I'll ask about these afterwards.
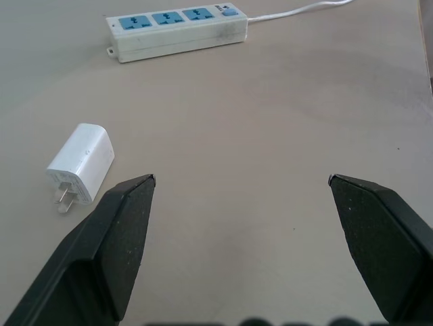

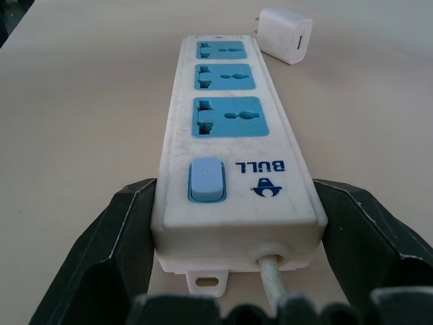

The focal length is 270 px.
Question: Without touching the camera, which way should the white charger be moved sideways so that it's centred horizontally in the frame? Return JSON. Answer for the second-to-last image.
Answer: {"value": "right"}

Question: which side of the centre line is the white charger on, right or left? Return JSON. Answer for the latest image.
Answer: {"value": "right"}

